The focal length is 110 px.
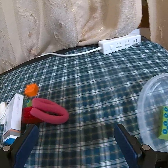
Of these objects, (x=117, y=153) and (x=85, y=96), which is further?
(x=85, y=96)

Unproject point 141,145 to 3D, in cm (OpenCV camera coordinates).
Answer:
(4.8, 4.8, 6.9)

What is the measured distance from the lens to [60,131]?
186mm

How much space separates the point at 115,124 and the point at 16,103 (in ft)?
0.651

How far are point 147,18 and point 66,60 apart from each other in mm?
426

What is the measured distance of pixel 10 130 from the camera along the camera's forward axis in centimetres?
14.9

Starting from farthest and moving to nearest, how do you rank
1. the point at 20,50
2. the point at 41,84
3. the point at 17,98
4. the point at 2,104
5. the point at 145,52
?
the point at 20,50 > the point at 145,52 > the point at 41,84 > the point at 2,104 > the point at 17,98

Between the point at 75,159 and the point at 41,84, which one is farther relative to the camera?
the point at 41,84

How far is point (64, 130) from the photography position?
185mm

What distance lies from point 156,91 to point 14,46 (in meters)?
0.554

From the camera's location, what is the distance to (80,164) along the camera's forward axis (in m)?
0.134

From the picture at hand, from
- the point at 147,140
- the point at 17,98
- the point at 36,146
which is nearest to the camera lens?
the point at 147,140

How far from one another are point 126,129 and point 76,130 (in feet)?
0.295

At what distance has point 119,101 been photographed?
0.690ft

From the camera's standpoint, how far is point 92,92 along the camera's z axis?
0.807 feet

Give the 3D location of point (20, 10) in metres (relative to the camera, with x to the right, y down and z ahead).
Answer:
(-0.241, -0.304, 0.309)

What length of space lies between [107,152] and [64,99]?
15.0 cm

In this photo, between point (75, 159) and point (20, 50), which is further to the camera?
point (20, 50)

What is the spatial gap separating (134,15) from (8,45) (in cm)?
52.9

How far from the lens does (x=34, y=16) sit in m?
0.345

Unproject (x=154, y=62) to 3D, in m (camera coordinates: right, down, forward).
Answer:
(0.221, -0.074, 0.290)

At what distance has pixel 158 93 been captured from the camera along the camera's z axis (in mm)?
203

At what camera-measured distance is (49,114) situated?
0.634ft
